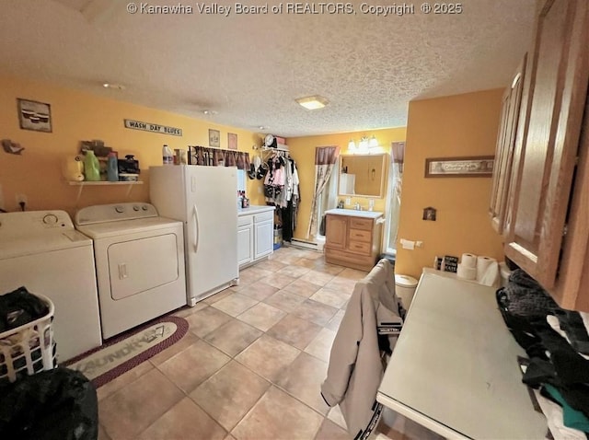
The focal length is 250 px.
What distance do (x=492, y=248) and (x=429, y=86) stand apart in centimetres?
154

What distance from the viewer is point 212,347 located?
84.7 inches

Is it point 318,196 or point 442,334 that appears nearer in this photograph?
point 442,334

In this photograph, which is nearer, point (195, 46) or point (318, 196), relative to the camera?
point (195, 46)

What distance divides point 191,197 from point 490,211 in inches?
105

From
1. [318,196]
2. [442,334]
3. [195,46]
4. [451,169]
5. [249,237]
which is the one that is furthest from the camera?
[318,196]

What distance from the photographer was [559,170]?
1.82 ft

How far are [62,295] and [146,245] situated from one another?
687mm

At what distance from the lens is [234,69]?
1.85 metres

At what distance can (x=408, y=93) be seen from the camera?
7.41 ft

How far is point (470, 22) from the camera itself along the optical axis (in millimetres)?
1244

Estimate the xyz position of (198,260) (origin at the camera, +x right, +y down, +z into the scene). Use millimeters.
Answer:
(-1104, 459, 2812)

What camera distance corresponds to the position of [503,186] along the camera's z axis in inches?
46.7

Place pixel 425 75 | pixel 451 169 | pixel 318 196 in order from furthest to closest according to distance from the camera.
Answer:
pixel 318 196, pixel 451 169, pixel 425 75

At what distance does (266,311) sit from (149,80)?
8.17 feet

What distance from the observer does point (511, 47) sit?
1441 millimetres

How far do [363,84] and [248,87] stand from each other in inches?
40.3

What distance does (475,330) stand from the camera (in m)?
1.23

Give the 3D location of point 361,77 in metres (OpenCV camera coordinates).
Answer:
(0.53, -1.13, 1.95)

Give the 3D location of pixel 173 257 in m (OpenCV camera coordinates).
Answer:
(-1.28, 0.39, 2.58)

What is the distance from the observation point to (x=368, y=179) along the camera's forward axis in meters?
4.28

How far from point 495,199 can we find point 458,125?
1.10 meters

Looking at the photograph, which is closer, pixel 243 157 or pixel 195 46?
pixel 195 46
